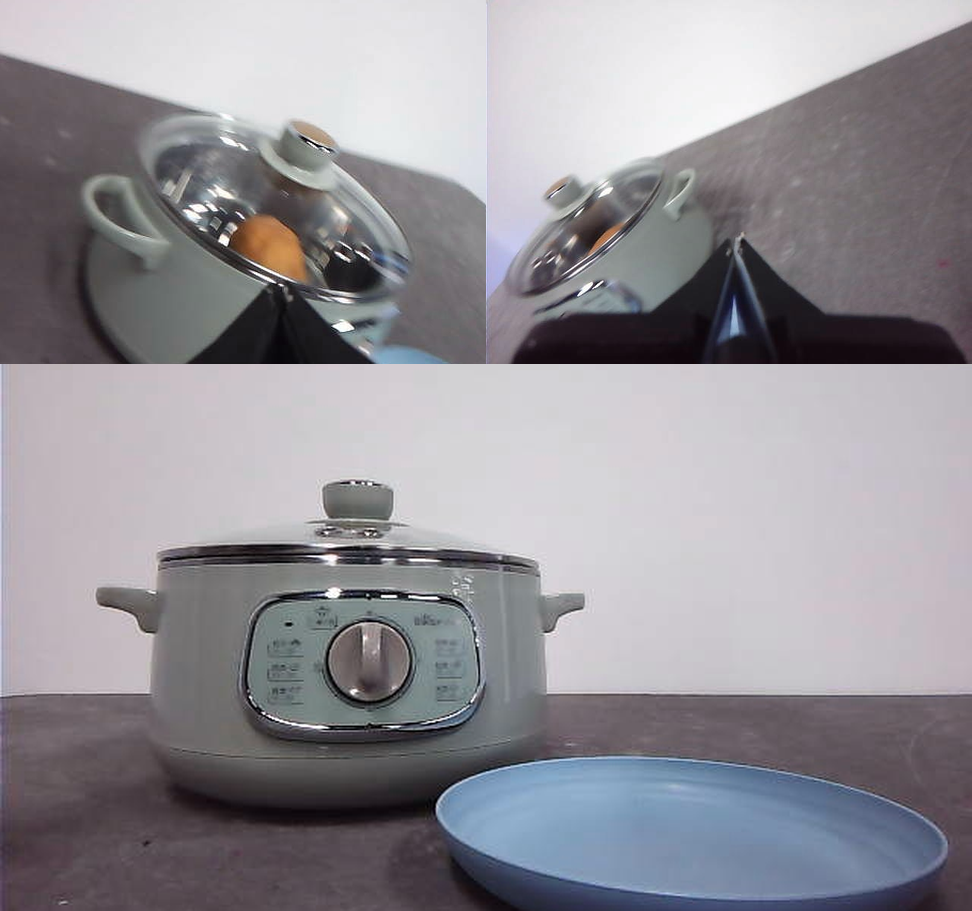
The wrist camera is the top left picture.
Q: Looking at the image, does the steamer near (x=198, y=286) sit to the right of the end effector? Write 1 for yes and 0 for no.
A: 0
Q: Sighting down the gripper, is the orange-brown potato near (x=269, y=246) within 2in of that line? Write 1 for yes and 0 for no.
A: 0
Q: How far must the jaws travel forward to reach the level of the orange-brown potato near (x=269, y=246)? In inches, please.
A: 8.8in
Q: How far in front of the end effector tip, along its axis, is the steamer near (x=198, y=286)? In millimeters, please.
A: 142mm
